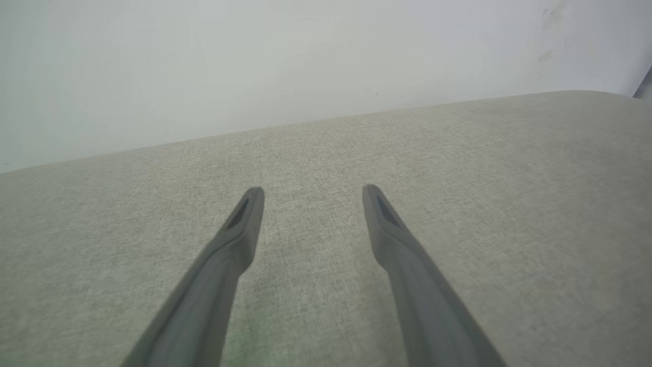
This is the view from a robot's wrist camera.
- Of the spot at (452, 19) and the spot at (410, 136), is the latter farther from the camera? (Y/N)
- N.
- Of the spot at (483, 88) and the spot at (540, 198), is the latter farther from the camera? (Y/N)
- N.
- Of the spot at (115, 94) and the spot at (489, 185), is the latter farther from the camera? (Y/N)
- N.
- How far apart, point to point, are the spot at (540, 198) and the spot at (452, 19)? [millimeters] Roughly is fine.
- 448 millimeters.
